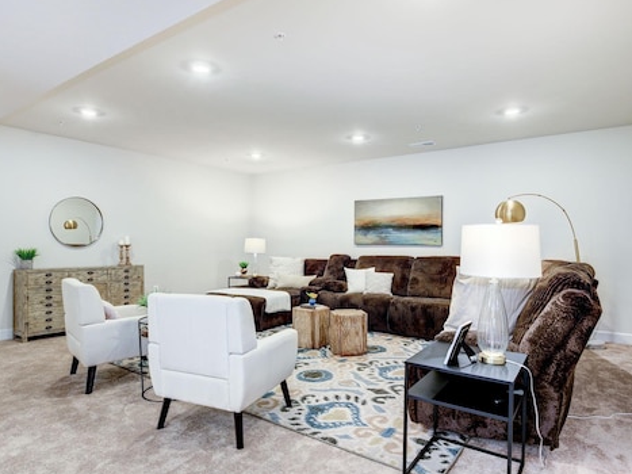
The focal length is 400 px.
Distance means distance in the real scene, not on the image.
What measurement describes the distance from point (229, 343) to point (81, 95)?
291cm

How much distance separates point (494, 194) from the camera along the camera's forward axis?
540cm

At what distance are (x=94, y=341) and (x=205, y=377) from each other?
1.26 m

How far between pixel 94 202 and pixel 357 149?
371cm

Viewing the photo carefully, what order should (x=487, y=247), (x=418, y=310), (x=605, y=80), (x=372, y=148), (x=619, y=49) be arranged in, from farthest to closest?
(x=372, y=148), (x=418, y=310), (x=605, y=80), (x=619, y=49), (x=487, y=247)

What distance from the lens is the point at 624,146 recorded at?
15.2 feet

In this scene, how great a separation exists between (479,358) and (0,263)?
523cm

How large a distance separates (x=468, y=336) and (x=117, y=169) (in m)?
5.17

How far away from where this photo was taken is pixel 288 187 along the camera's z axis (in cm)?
733

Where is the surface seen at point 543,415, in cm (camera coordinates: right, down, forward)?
(119, 93, 210)

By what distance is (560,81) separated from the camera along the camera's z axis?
3350 mm

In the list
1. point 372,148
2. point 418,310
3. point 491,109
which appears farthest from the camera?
point 372,148

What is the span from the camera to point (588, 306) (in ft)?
6.41

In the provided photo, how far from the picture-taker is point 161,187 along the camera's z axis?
626cm

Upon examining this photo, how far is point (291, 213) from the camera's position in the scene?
7304mm

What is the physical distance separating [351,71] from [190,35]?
120 centimetres

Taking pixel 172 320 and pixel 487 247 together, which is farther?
pixel 172 320

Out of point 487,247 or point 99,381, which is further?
point 99,381

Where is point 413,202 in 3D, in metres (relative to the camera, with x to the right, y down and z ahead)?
(1.46, -0.52, 6.03)

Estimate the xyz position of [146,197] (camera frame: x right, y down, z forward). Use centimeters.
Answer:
(-255, -60, 607)

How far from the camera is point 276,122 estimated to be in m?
4.46

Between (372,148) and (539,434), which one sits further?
(372,148)

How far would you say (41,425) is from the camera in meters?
2.51
